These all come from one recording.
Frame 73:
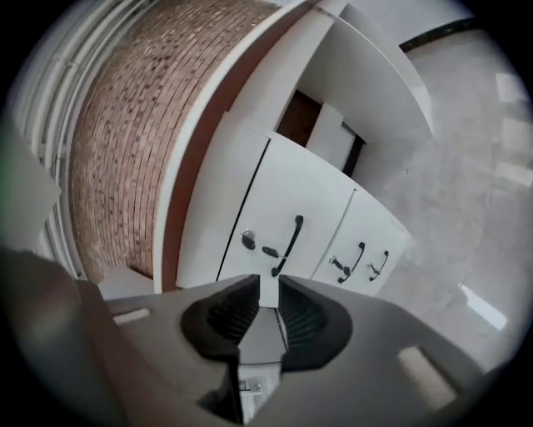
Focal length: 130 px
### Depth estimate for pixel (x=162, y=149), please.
Roughly 60.4 centimetres

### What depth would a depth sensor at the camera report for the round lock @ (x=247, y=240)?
Roughly 18.1 centimetres

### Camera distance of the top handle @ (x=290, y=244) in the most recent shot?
Roughly 20.2 centimetres

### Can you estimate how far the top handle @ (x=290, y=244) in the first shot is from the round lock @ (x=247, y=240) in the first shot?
Roughly 7.1 centimetres

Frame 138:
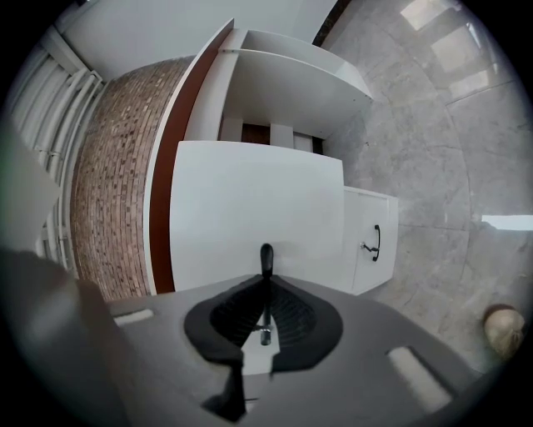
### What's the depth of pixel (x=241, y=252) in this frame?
Roughly 11.7 centimetres

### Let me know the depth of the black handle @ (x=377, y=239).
Roughly 33.7 centimetres

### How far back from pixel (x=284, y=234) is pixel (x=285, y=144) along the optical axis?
Roughly 62.1 centimetres

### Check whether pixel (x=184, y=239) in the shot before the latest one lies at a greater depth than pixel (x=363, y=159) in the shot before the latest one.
No

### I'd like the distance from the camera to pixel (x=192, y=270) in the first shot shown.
Roughly 20.6 centimetres

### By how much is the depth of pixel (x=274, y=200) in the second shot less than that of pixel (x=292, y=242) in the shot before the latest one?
7.5 centimetres

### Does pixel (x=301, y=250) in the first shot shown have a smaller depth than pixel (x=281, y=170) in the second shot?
No

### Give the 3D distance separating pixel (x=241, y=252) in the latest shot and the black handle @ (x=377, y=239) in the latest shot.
Roughly 45.8 centimetres

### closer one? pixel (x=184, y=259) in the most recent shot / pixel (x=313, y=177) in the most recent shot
Pixel (x=184, y=259) in the most recent shot

